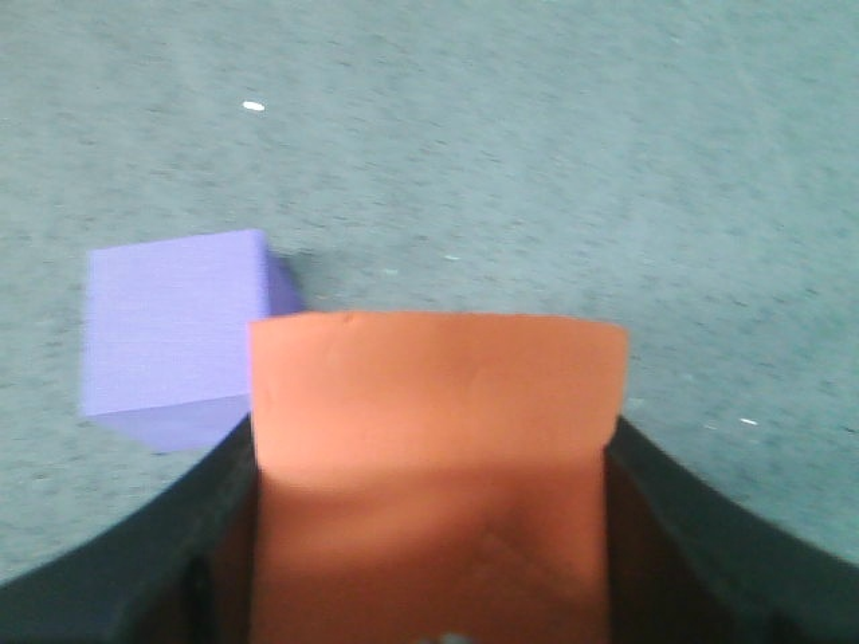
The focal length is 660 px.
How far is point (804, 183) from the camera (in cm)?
30.1
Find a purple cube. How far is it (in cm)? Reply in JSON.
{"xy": [171, 305], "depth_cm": 22.4}
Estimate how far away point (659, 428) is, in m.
0.258
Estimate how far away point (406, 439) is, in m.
0.087
